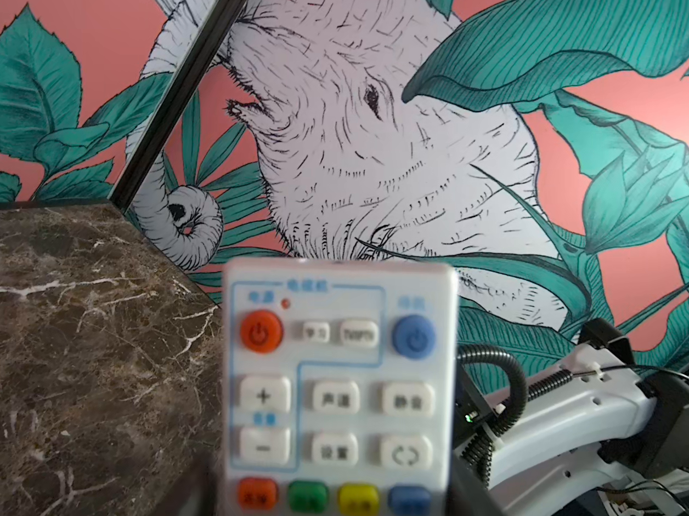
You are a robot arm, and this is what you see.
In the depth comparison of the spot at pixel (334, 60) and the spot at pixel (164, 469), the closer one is the spot at pixel (164, 469).
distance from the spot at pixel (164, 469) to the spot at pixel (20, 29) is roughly 21.1 in
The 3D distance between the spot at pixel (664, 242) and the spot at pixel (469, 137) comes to 13.7 in.
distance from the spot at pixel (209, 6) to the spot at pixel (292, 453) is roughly 31.3 in
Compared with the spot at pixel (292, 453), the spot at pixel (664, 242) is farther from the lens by 21.9 in.
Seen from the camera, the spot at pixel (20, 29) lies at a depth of 17.2 in.
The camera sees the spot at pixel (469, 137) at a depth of 25.8 in.
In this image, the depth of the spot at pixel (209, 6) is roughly 26.3 in.
